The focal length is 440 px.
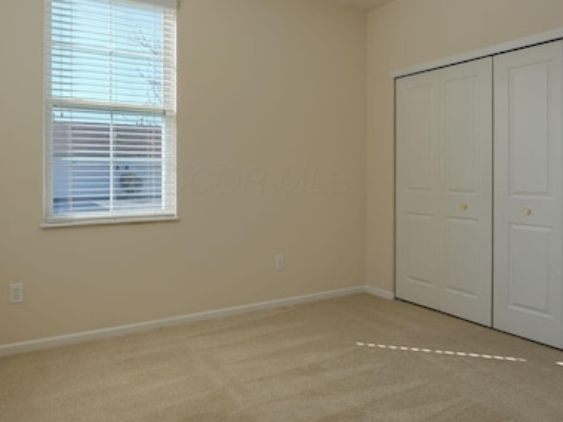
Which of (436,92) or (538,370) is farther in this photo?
(436,92)

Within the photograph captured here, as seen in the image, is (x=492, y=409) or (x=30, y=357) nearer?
(x=492, y=409)

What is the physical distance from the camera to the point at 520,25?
320 cm

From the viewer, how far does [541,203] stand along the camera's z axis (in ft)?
10.6

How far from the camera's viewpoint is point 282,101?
3940 mm

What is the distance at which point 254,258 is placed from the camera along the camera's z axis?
390 centimetres

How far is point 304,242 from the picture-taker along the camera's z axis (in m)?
4.19

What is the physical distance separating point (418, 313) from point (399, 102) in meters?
1.90

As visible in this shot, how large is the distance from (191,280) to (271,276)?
0.77m

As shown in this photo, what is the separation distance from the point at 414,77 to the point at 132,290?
3017mm

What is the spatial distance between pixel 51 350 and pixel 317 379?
1.80 metres

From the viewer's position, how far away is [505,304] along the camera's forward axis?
3495 millimetres

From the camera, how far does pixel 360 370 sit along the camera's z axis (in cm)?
281

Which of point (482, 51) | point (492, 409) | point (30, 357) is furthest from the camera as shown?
point (482, 51)

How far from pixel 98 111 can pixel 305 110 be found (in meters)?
1.86

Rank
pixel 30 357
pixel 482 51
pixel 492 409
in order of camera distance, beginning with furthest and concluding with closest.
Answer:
pixel 482 51
pixel 30 357
pixel 492 409

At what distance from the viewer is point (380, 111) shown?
4.36 metres

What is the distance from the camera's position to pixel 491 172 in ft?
11.5

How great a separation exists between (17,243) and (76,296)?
0.54m

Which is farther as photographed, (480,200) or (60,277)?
(480,200)

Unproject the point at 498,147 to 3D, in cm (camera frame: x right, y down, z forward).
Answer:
(164, -49, 344)

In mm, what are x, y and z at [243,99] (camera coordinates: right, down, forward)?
(-329, -955, 3719)

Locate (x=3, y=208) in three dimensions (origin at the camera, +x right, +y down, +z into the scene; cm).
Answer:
(-181, -2, 279)
